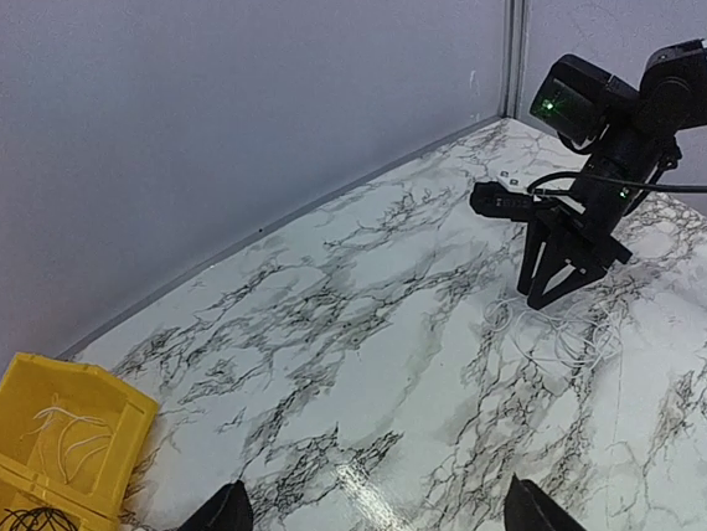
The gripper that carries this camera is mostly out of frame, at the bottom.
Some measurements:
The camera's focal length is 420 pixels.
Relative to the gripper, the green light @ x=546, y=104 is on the right.
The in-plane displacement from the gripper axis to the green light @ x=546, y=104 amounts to 14.8 centimeters to the right and 9.9 centimeters up.
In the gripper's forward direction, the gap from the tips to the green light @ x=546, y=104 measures 29.4 centimeters.
